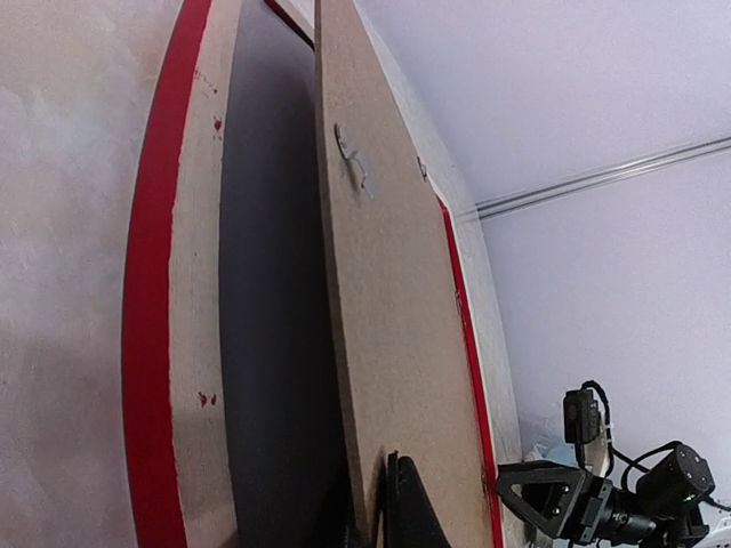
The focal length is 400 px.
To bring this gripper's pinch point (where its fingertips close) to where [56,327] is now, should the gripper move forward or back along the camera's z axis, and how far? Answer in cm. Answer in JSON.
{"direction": "back", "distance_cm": 2.6}

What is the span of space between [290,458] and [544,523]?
0.283 metres

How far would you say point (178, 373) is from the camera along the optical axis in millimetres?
86

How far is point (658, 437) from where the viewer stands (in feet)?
2.017

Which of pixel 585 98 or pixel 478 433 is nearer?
pixel 478 433

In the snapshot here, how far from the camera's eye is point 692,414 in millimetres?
592

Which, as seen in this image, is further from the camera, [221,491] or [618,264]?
[618,264]

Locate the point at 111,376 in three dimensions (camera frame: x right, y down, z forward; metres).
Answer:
(-0.058, 0.023, 0.078)

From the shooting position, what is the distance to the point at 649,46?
0.476m

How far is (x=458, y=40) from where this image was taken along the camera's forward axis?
19.55 inches

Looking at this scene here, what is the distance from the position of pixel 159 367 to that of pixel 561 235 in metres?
0.908

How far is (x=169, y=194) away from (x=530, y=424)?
810 millimetres

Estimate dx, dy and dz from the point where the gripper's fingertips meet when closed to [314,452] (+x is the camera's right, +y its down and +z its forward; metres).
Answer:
(-0.020, 0.014, 0.043)

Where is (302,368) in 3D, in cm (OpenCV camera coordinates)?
(-2.4, 3.4, 14.4)

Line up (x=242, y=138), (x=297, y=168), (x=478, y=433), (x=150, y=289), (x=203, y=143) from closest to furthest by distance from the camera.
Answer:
(x=150, y=289) → (x=203, y=143) → (x=242, y=138) → (x=297, y=168) → (x=478, y=433)

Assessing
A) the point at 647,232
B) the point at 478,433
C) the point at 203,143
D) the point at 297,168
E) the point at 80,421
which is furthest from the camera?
the point at 647,232

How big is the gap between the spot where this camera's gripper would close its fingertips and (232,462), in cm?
3.8

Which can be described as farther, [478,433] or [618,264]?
[618,264]

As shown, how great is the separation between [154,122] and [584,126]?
0.788 meters

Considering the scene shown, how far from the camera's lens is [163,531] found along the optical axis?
2.76 inches

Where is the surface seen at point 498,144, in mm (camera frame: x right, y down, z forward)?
(253, -250, 720)

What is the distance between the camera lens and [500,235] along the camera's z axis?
0.908m

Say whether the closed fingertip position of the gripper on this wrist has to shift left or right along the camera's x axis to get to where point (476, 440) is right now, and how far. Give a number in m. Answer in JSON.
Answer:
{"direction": "right", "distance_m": 0.086}

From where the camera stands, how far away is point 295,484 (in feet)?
0.399

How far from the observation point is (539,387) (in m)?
0.759

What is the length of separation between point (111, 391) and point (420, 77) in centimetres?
59.8

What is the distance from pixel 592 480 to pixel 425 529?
13.03 inches
